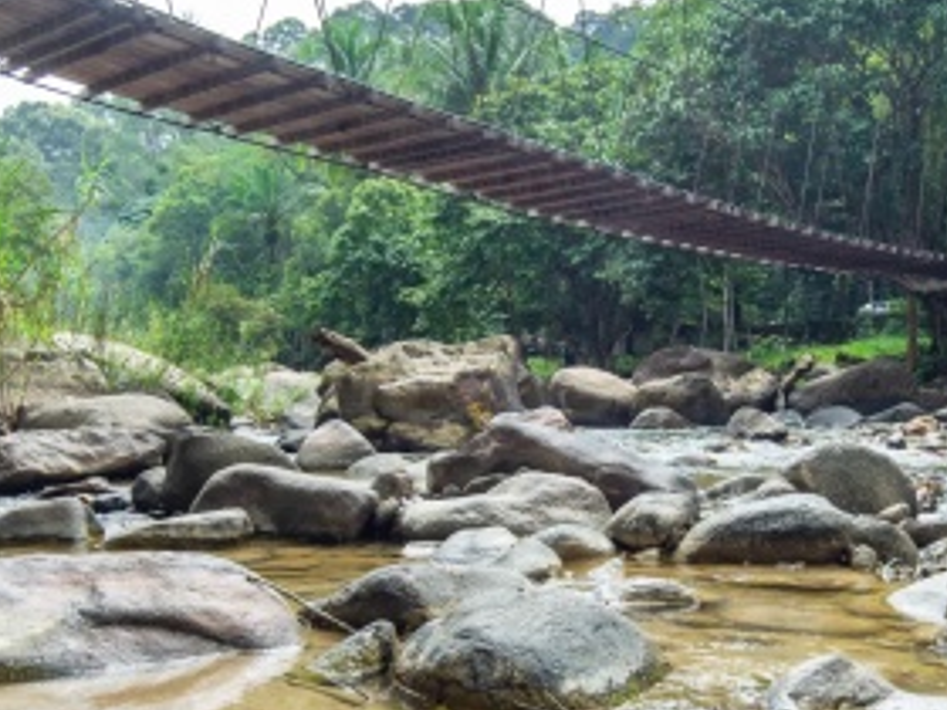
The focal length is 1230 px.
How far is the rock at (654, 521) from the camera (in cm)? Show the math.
Opposite edges: (608, 521), (697, 521)
Real size ≈ 29.3 cm
Size in pixels = 697 − 608 = 89 px
Distance from the camera = focal length × real size / size in pixels = 1230 × 29.3 / 89 = 404.9 cm
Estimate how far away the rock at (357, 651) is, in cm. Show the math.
Opposite edges: (316, 681), (394, 625)
Real size ≈ 17.2 cm
Size in pixels = √((394 − 316)² + (681 − 625)²) = 96 px
Distance from the camera = focal length × real size / size in pixels = 1230 × 17.2 / 96 = 220.4 cm
